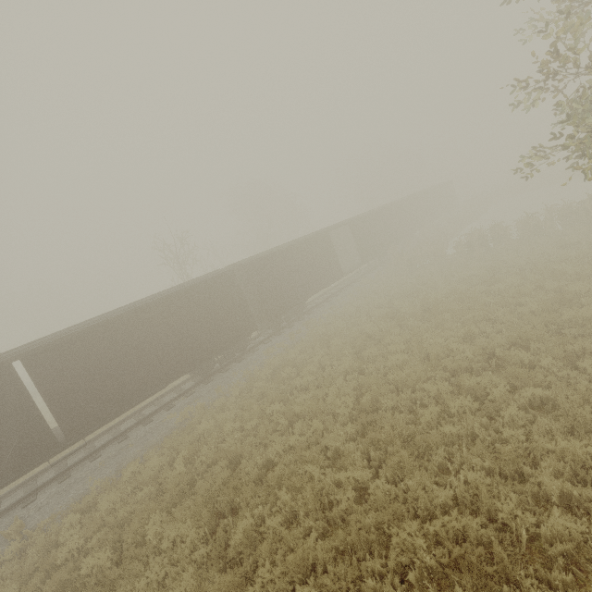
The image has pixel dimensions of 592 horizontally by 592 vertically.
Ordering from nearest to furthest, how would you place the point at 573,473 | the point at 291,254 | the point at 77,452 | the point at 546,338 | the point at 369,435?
1. the point at 573,473
2. the point at 369,435
3. the point at 546,338
4. the point at 77,452
5. the point at 291,254

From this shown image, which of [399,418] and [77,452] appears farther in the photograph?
[77,452]

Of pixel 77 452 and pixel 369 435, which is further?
pixel 77 452

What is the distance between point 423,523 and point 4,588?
9706mm

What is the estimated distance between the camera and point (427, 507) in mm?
5473

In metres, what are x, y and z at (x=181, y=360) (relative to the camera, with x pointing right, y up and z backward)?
(-5.23, -2.95, -13.56)

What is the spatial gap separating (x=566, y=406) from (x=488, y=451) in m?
1.86

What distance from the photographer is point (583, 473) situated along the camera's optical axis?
5.00 m

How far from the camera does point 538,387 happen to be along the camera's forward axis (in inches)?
285

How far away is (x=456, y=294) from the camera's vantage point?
44.5 ft

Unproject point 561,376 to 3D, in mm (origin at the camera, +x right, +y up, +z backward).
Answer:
(6405, -1927, -7129)

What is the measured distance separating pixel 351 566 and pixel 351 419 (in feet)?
14.1

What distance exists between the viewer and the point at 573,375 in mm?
6996

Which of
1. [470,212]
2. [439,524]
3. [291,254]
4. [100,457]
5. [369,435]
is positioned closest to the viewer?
[439,524]

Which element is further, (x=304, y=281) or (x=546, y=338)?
(x=304, y=281)

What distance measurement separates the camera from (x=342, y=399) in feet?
30.0

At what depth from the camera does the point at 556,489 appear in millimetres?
4832

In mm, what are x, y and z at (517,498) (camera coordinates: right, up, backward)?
(3695, -3371, -4938)

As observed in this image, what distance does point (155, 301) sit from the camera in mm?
13094
